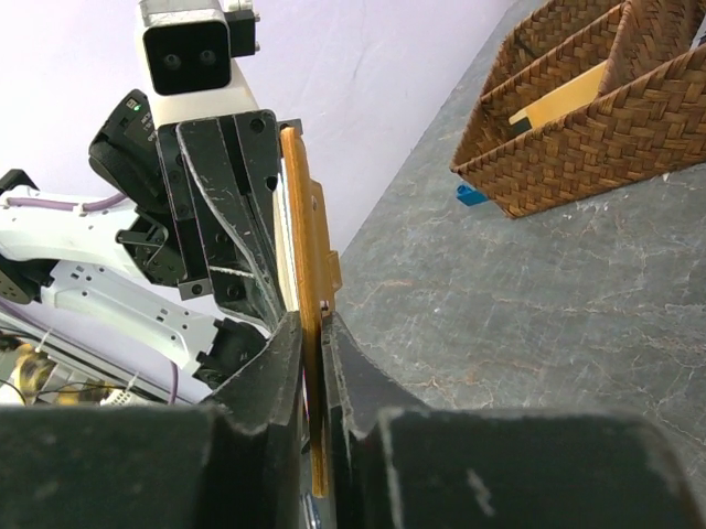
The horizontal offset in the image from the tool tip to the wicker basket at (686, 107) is 21.2 cm right.
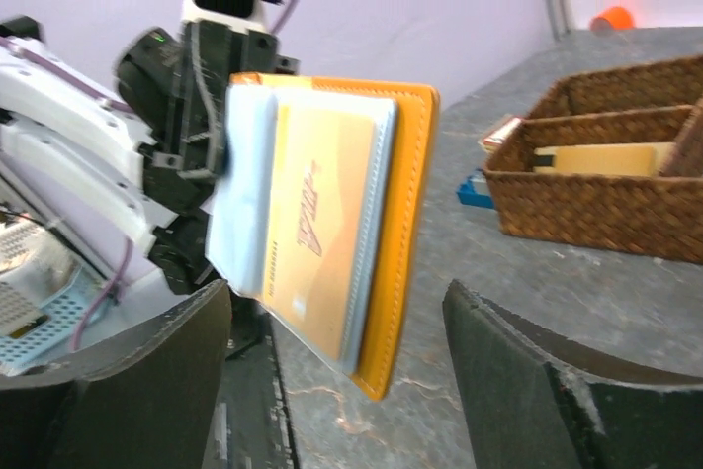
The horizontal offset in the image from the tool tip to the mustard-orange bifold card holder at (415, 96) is 2.1 cm right.
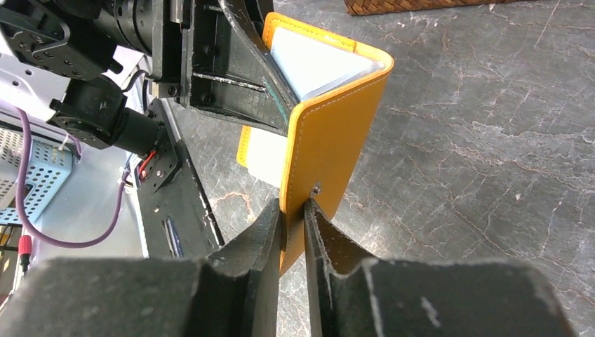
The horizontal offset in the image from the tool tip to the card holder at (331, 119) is 1.6 cm right.
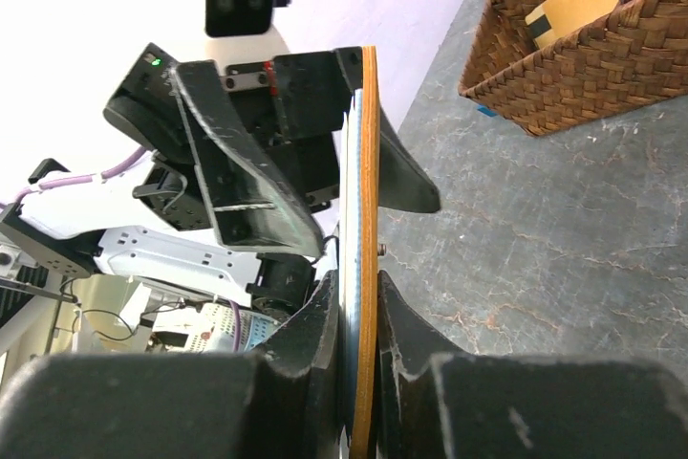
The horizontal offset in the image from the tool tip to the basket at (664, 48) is 15.0 cm right.
